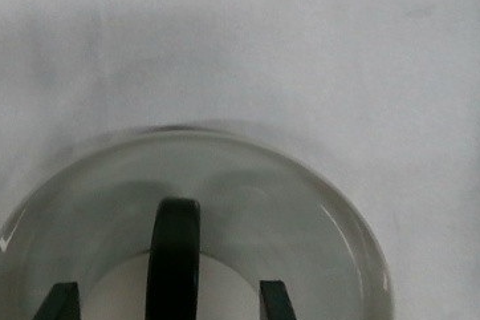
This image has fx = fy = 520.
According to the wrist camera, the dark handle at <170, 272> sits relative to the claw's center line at 1.1 cm up.
